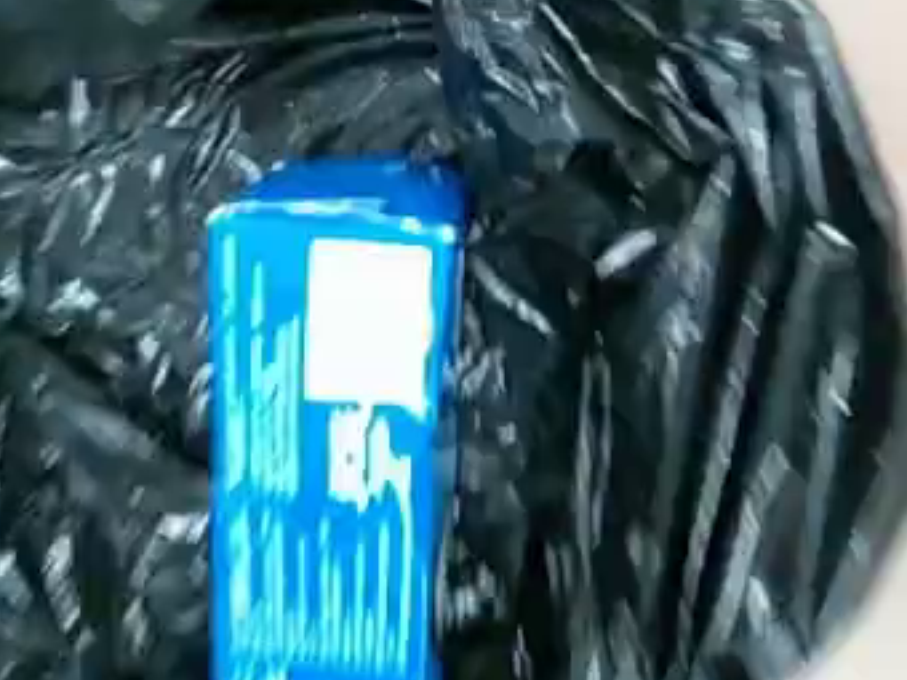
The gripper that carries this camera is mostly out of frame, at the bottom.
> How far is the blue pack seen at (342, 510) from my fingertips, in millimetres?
88 mm.
